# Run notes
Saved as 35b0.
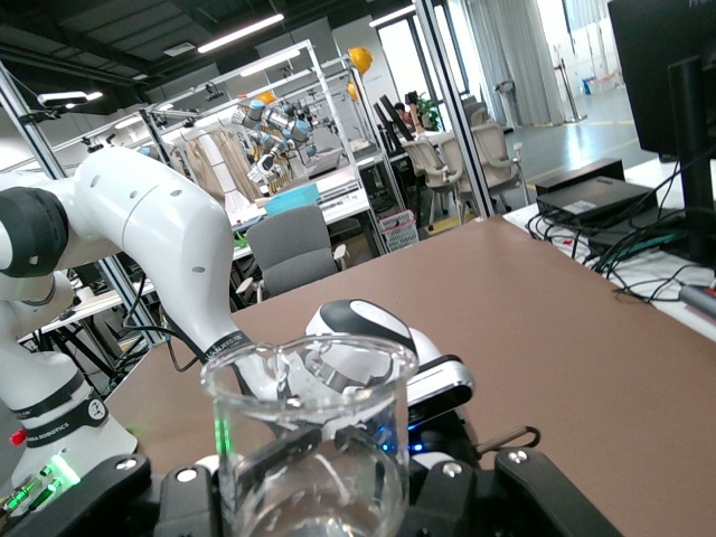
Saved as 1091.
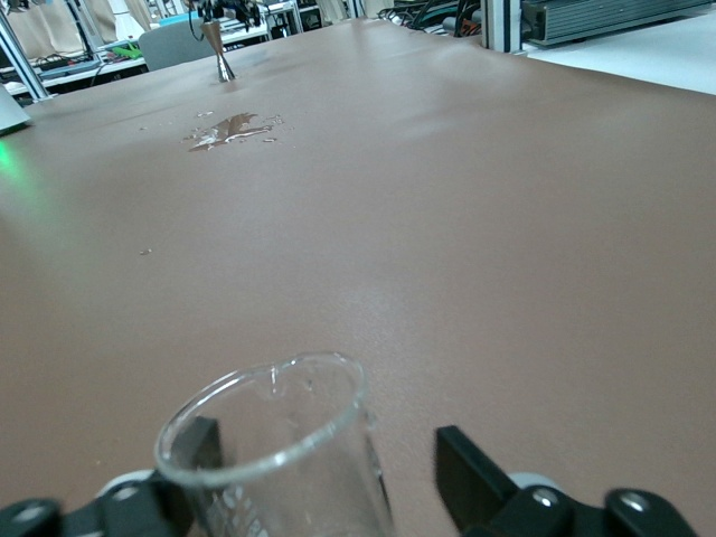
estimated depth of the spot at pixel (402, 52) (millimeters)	817
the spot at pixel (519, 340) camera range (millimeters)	184
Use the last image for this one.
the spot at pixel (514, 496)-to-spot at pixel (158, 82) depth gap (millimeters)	1112
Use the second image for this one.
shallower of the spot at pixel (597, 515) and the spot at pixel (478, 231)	spot at pixel (597, 515)
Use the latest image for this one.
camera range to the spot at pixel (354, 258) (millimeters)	263
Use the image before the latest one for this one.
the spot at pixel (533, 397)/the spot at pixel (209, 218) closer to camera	spot at pixel (209, 218)
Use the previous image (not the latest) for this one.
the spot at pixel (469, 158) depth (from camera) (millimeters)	1279
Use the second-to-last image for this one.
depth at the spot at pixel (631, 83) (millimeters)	885
